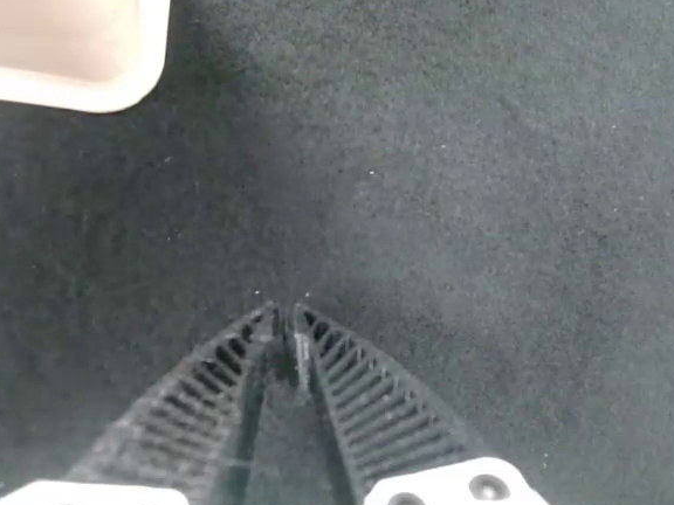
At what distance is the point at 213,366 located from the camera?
0.108m

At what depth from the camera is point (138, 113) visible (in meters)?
0.156

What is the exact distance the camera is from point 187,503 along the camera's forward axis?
0.076 m

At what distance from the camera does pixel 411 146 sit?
0.171 m

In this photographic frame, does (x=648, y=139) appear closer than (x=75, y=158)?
No

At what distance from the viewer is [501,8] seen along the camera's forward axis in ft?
0.601

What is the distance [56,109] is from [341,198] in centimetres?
8.6

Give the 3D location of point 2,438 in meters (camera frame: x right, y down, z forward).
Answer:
(-0.088, 0.049, 0.139)

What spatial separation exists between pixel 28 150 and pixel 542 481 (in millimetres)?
181

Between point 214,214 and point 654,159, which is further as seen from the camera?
point 654,159

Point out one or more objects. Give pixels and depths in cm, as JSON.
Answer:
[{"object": "basket", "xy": [66, 48], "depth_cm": 13.2}]

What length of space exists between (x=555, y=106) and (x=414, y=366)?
3.94 inches

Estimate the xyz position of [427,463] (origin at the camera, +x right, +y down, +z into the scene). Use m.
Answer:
(0.015, 0.035, 0.087)

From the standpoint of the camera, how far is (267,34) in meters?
0.166

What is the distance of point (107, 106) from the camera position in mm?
153

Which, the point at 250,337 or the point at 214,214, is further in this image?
the point at 214,214

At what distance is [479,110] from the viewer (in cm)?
17.7

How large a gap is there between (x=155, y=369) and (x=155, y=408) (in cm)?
5.7
